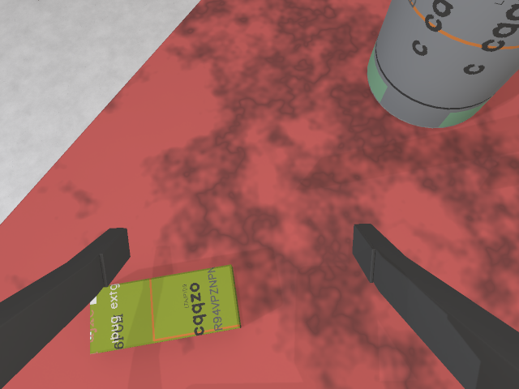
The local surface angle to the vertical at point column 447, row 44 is 0 deg.
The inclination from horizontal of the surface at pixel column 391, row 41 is 90 deg.
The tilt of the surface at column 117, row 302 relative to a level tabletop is 0 deg.
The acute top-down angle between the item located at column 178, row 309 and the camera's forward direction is 84 deg.
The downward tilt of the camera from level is 70 deg.
